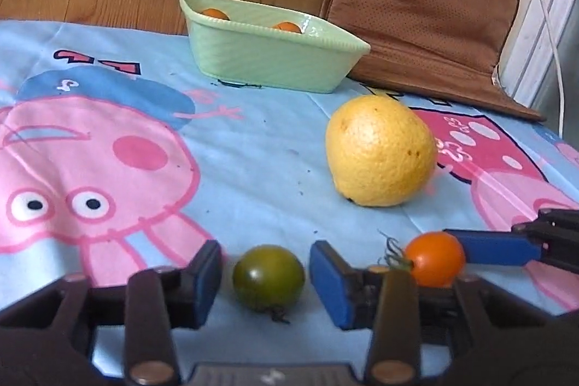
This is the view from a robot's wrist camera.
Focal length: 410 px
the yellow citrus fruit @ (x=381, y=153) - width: 6.1 cm
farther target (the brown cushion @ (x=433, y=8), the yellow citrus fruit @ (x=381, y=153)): The brown cushion
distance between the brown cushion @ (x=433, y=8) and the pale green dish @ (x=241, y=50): 38.9 cm
